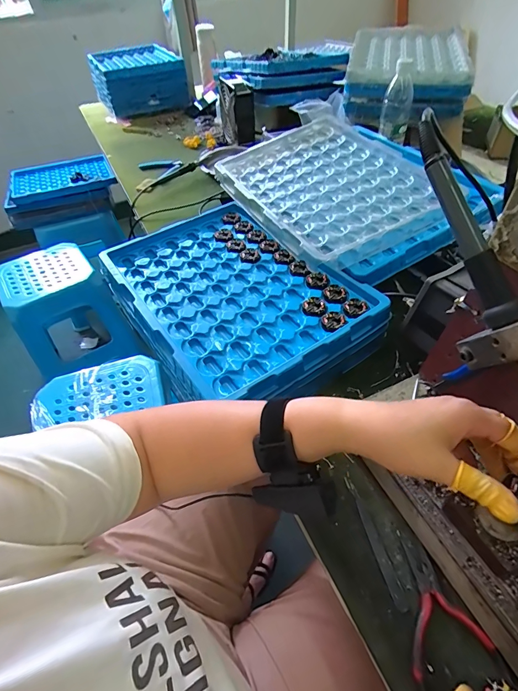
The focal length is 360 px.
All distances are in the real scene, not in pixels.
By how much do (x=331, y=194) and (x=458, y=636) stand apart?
0.59m

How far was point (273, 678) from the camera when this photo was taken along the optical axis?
39.8 centimetres

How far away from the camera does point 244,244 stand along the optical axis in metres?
0.59

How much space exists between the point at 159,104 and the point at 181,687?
1418 millimetres

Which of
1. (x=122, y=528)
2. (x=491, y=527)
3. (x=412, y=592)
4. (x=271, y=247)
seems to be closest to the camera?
(x=491, y=527)

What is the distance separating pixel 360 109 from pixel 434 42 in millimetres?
327

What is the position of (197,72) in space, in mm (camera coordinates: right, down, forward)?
(-236, -1055, 1396)

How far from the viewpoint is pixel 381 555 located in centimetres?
33.8

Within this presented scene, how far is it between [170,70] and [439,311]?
1229 mm

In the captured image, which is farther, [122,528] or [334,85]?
[334,85]

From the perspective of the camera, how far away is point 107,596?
0.24 meters

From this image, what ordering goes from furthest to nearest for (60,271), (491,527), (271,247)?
(60,271) > (271,247) > (491,527)

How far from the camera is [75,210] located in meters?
1.48

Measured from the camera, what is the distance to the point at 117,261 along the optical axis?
583mm

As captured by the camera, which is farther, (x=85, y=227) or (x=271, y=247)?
(x=85, y=227)

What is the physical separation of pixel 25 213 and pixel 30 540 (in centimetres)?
160.7

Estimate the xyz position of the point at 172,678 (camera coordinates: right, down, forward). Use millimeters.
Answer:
(-57, 218, 237)

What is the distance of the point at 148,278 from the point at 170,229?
0.13 metres

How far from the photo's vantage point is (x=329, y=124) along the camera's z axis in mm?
734

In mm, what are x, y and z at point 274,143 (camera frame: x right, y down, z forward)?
(30, -398, 712)

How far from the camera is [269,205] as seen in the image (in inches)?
24.27

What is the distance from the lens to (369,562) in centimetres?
33.6

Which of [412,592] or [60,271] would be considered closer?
[412,592]
